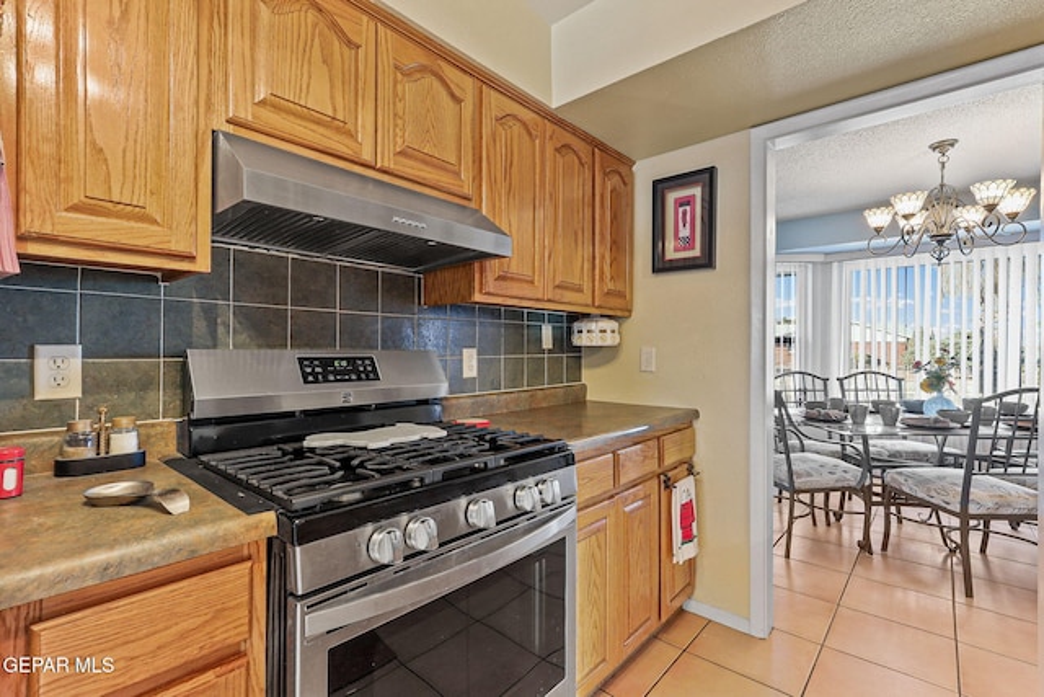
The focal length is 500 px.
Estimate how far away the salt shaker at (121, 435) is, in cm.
114.3
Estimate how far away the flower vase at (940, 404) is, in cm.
345.3
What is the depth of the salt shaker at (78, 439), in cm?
109.0
